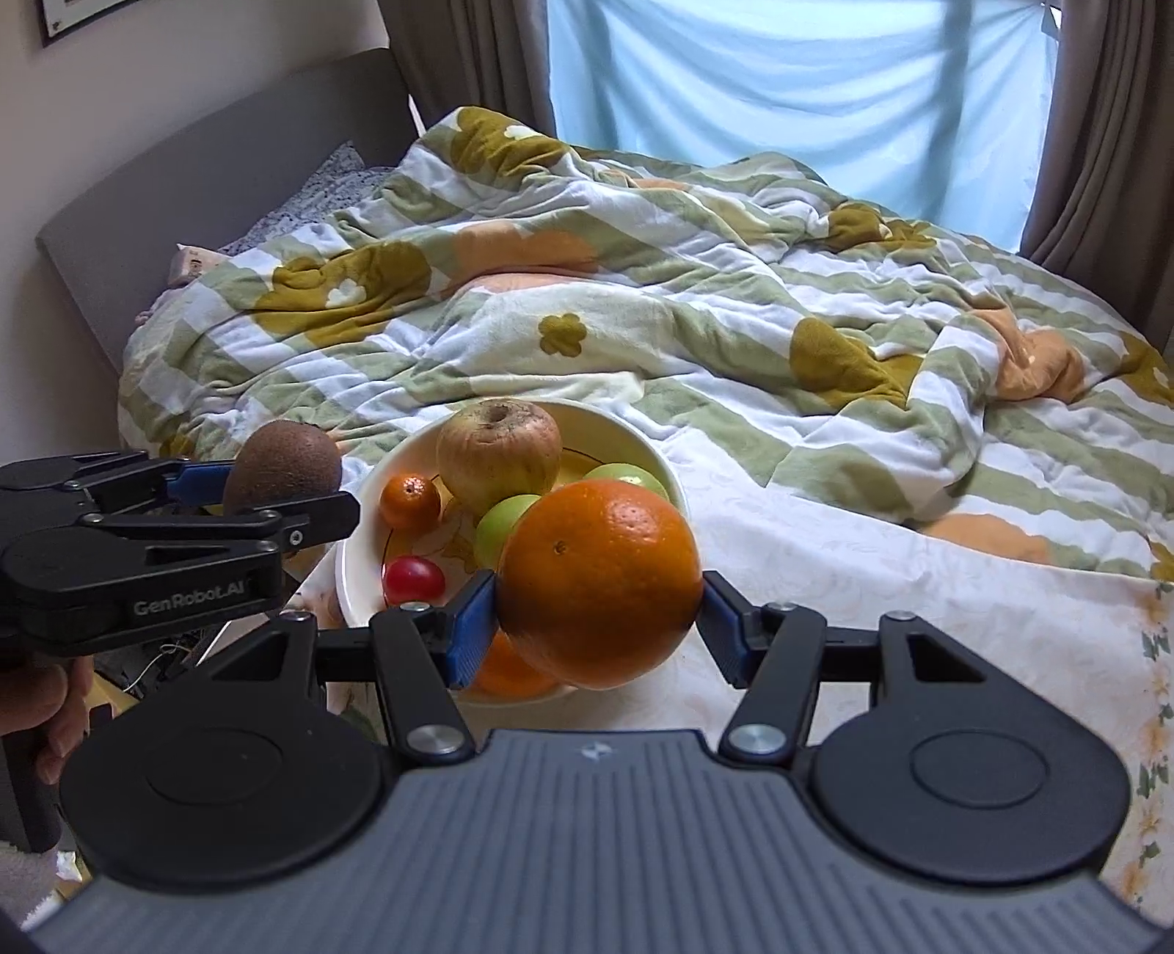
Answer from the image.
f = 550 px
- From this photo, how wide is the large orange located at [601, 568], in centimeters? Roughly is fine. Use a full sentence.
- The real width of the large orange located at [601, 568] is roughly 5 centimeters.
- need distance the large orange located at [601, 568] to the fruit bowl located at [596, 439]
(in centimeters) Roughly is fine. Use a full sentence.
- The direct distance between the large orange located at [601, 568] and the fruit bowl located at [596, 439] works out to 22 centimeters.
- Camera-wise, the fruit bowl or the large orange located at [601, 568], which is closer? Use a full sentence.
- In this photo, of the fruit bowl and the large orange located at [601, 568], the one closer to the camera is the large orange.
